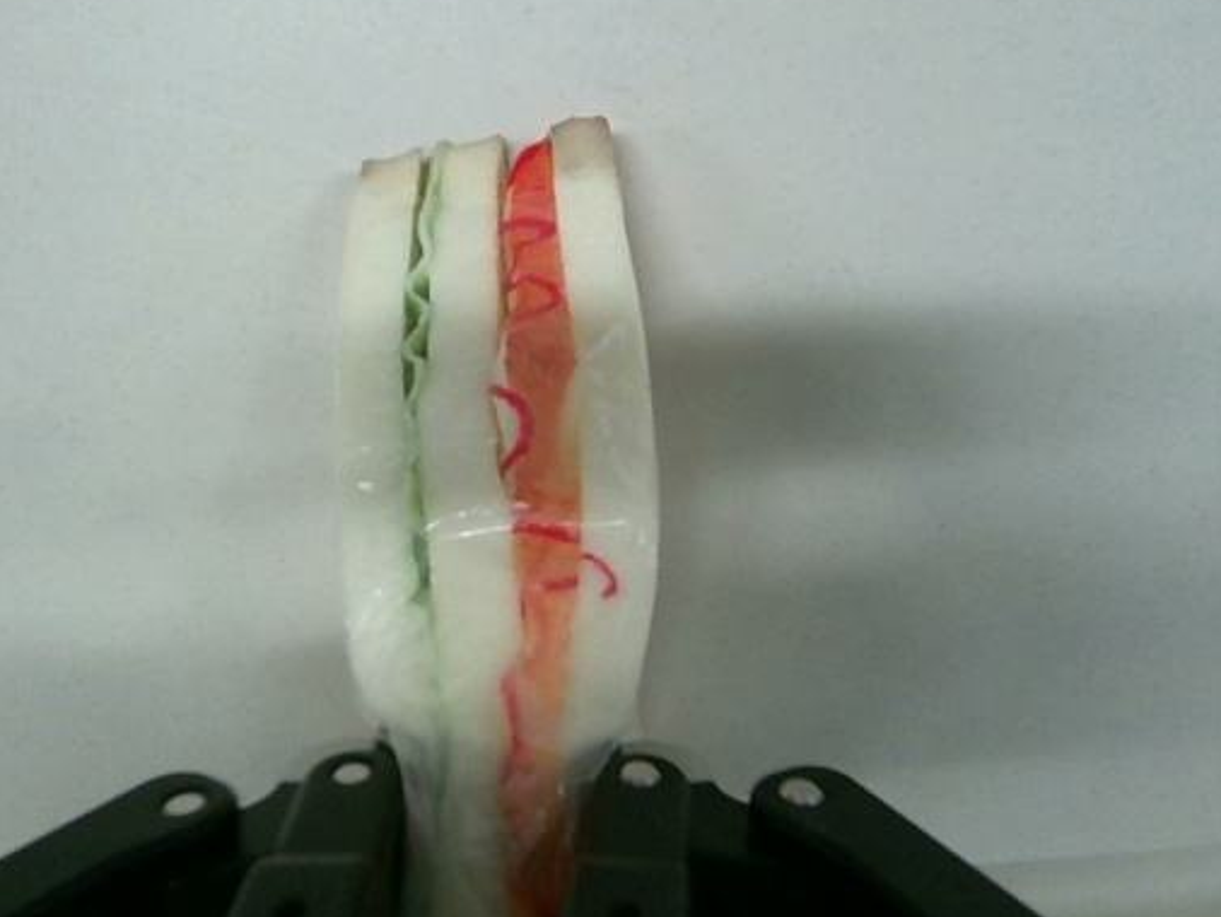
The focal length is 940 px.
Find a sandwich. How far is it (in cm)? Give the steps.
Location: (491, 510)
Edges: (344, 550), (658, 539)
Apparent size = √((658 - 344)² + (550 - 539)²) = 314 px
Real size ≈ 4.5 cm
Distance = focal length · real size / apparent size = 940 · 4.5 / 314 = 13.5 cm
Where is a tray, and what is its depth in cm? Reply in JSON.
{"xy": [1009, 100], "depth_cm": 17.8}
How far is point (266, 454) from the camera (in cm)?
19.6
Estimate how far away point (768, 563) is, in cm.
19.9
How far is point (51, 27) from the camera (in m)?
0.18
